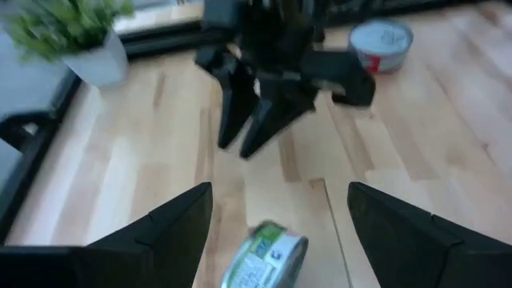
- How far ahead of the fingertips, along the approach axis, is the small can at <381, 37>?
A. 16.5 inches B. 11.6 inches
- B
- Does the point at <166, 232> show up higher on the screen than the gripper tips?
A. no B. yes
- A
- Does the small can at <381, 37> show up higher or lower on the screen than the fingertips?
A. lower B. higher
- B
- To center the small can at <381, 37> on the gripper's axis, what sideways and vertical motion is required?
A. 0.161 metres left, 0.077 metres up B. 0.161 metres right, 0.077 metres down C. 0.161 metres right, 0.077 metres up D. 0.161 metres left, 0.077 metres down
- C
